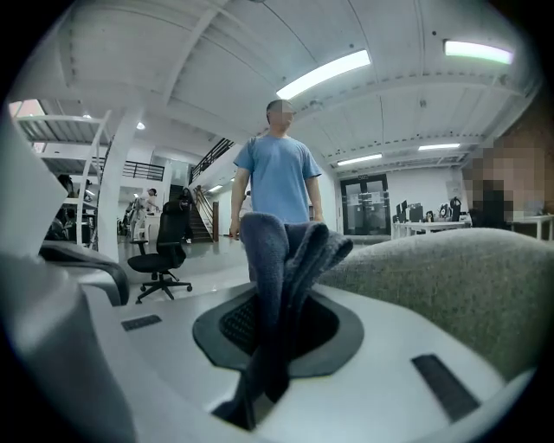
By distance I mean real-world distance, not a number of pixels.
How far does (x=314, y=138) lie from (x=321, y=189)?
4.219 ft

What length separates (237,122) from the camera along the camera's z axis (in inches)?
89.19

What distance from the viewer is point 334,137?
2762 mm

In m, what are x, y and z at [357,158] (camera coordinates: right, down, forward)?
(1.956, -1.528, 2.918)

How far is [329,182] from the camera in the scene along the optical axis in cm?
384.5

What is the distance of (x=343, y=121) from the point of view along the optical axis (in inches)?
86.68

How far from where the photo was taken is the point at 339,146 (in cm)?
315.4

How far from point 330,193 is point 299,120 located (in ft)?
7.714

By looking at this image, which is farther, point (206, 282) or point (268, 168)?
point (206, 282)

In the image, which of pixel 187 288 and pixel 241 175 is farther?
pixel 187 288

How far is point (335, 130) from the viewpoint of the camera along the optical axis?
2.510m

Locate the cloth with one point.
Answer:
[286,260]

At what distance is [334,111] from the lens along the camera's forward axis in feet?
6.411

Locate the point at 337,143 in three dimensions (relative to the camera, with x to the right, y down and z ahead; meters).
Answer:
(1.480, -1.977, 3.017)

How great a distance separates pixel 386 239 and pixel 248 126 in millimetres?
5464

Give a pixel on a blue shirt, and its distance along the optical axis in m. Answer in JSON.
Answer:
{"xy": [277, 181], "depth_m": 0.734}

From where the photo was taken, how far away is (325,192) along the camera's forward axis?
3483 mm

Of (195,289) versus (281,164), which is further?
(195,289)

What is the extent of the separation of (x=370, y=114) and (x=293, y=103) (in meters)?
1.523
